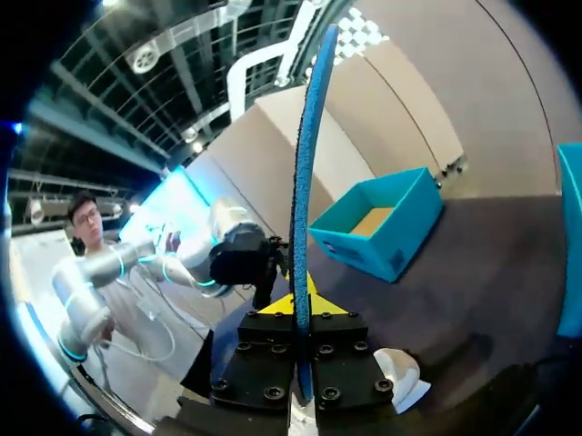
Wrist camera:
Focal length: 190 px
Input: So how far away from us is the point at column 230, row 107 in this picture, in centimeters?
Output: 444.2 cm.
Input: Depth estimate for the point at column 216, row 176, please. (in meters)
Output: 1.761 m.
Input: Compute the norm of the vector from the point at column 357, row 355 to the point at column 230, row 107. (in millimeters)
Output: 5901 mm.
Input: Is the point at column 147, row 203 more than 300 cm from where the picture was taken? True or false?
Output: False.
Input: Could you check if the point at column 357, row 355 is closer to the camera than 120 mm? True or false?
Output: True.
